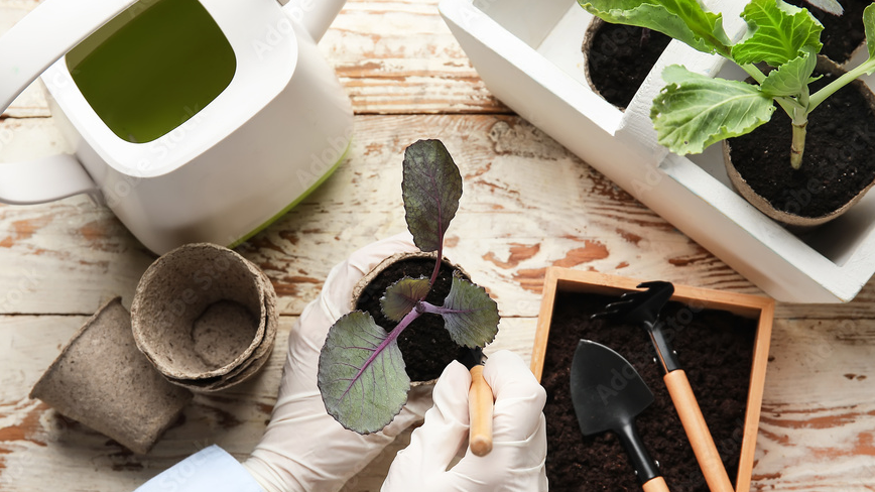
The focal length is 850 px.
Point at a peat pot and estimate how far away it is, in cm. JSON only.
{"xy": [825, 160], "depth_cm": 44.5}
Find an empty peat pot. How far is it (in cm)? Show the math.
Location: (112, 382)
Edges: (70, 342), (162, 431)
Span in the image = √((162 - 70)² + (431 - 342)²) = 128 px
Real span ≈ 7.6 cm
Distance from the camera = focal length · real span / span in the image = 850 · 7.6 / 128 = 50.5 cm
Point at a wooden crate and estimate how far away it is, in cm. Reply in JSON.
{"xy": [747, 443], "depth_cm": 48.4}
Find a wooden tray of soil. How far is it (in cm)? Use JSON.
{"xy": [600, 471], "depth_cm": 49.4}
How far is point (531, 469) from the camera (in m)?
0.453
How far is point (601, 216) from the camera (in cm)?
55.0
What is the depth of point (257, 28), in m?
0.445
